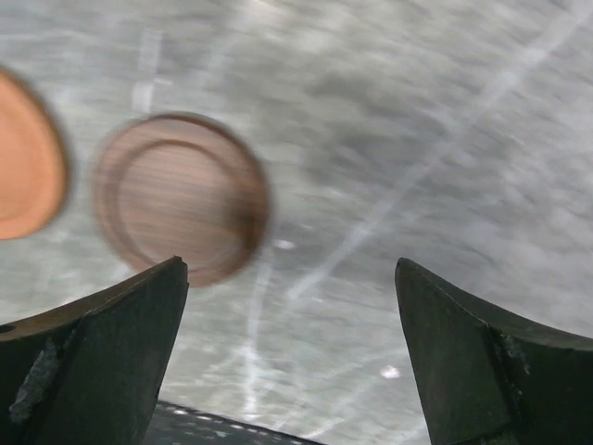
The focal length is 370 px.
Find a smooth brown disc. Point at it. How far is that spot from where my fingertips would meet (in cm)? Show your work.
Where the fingertips would meet: pixel (290, 266), depth ≈ 14.9 cm
Smooth brown disc: pixel (182, 187), depth ≈ 18.2 cm
Ahead = object depth − fingertip depth = 18.2 − 14.9 = 3.3 cm
Right of the fingertips ≈ -5.6 cm
Down from the fingertips ≈ -3.5 cm
Distance = √(ahead² + right² + down²) = √(3.3² + (-5.6)² + (-3.5)²) = 7.4 cm
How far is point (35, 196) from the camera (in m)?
0.18
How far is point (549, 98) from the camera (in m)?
0.16
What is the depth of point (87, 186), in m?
0.18
